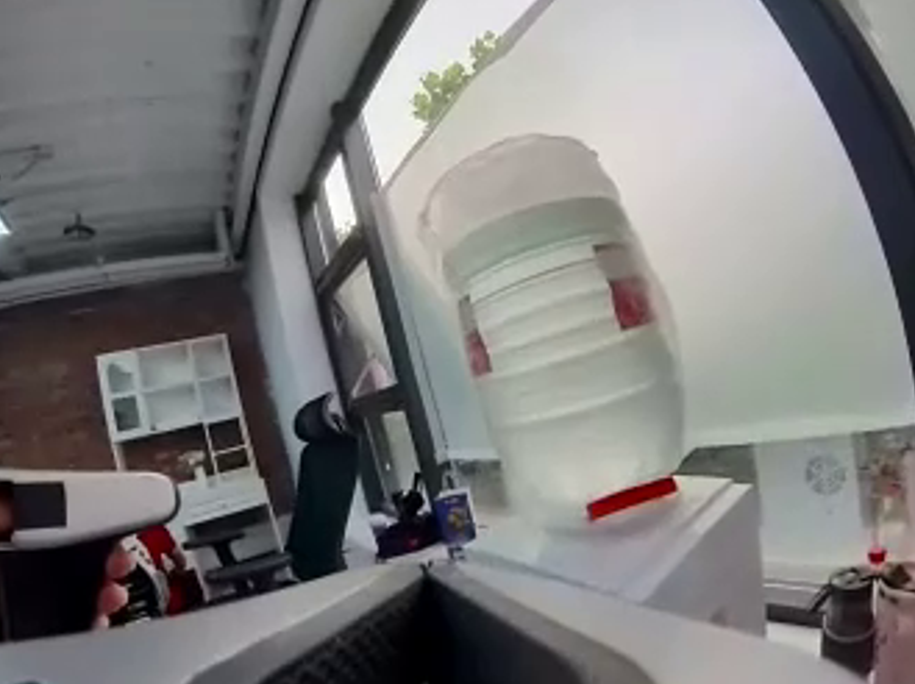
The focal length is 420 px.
Prompt: Hey, how wide's the bottle?
Response: Probably around 23.7 cm.

